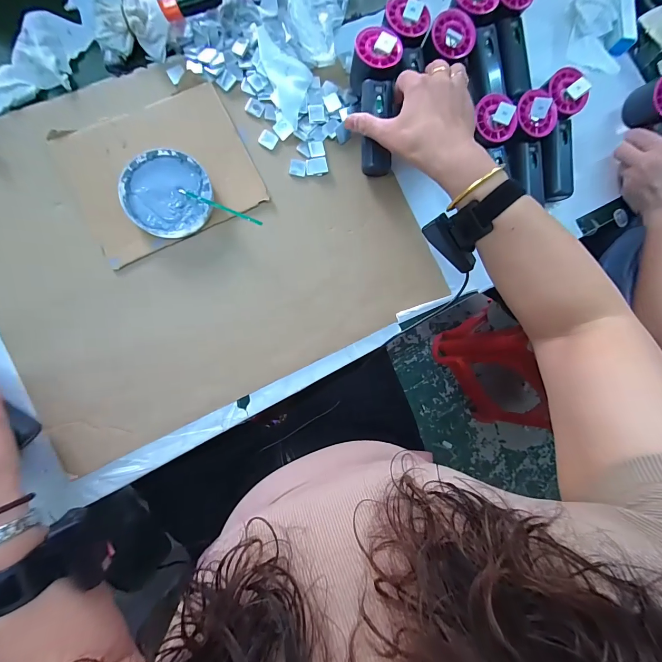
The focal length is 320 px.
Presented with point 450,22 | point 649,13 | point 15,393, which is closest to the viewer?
point 15,393

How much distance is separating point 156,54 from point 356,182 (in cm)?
29.4

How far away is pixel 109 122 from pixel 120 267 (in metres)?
0.175

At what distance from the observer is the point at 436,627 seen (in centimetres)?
14.5

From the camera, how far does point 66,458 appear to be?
363 millimetres

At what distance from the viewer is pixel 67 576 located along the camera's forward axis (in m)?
0.298

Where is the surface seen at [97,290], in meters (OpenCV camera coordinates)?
(-0.272, -0.047, 0.377)

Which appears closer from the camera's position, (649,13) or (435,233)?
(435,233)

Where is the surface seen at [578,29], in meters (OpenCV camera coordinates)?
(0.372, -0.454, 0.487)

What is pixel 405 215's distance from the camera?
43.4cm

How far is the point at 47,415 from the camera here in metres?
0.360

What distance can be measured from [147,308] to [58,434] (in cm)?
16.7

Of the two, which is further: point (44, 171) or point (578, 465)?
point (44, 171)

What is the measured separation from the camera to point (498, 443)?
1172mm

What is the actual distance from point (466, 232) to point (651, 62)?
48.4 centimetres

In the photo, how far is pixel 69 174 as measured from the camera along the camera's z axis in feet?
1.242

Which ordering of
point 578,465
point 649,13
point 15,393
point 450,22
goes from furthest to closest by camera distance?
1. point 649,13
2. point 450,22
3. point 15,393
4. point 578,465

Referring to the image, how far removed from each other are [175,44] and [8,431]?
484 mm

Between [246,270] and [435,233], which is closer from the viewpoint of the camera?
[435,233]

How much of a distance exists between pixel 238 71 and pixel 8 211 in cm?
31.6

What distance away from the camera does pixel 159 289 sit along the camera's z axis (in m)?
0.398

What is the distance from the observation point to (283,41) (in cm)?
40.3

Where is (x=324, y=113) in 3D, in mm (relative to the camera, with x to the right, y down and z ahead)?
(-8, -280, 416)
